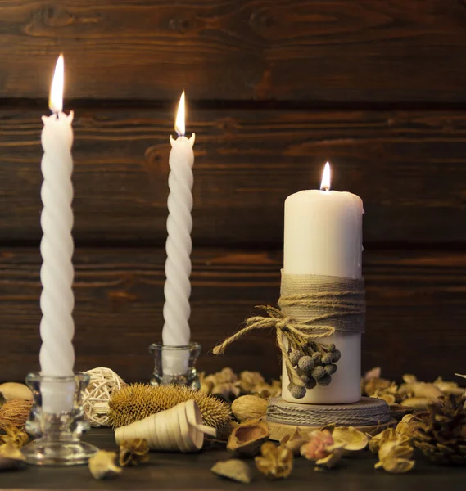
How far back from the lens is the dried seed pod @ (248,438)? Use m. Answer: Approx. 0.836 meters
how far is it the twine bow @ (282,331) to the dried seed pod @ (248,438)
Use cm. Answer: Approx. 10.3 centimeters
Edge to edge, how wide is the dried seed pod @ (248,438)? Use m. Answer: Approx. 0.025 meters
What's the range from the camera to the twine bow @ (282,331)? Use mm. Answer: Approx. 899 millimeters
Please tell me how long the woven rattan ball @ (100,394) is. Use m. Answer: Approx. 0.051 meters
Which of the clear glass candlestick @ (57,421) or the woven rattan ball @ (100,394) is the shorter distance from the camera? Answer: The clear glass candlestick
